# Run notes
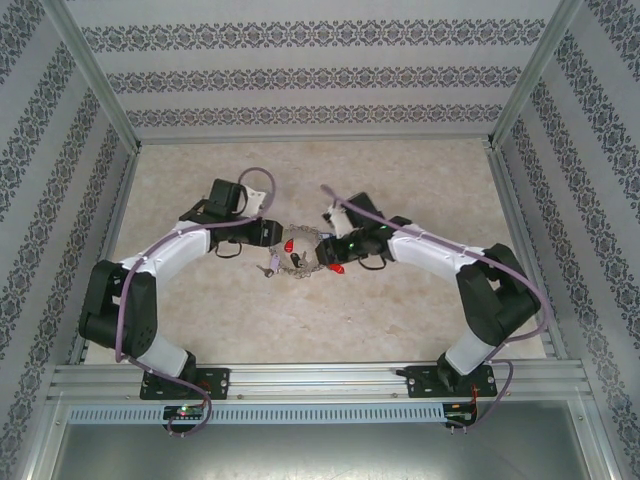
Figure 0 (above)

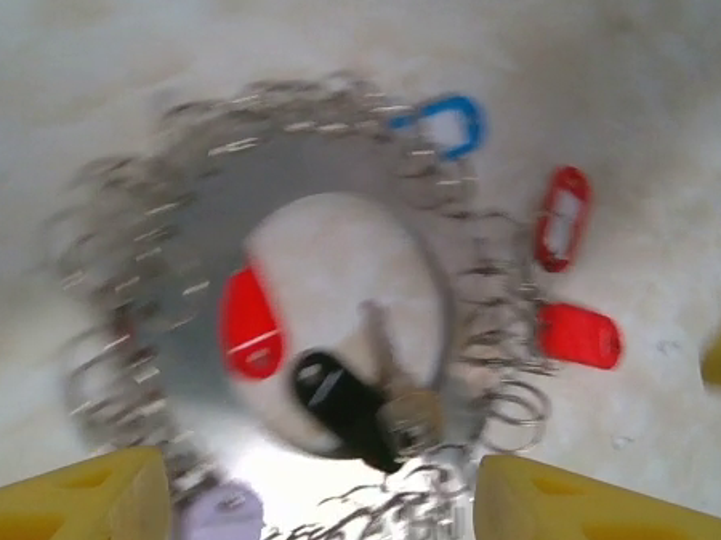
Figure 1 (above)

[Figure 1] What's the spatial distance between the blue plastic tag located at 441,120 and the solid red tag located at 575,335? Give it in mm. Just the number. 101
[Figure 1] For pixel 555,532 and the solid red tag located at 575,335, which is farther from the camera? solid red tag located at 575,335
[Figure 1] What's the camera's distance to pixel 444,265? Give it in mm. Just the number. 236
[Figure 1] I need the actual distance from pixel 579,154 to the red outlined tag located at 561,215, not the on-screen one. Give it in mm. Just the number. 31
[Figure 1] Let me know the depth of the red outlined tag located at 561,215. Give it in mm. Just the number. 267
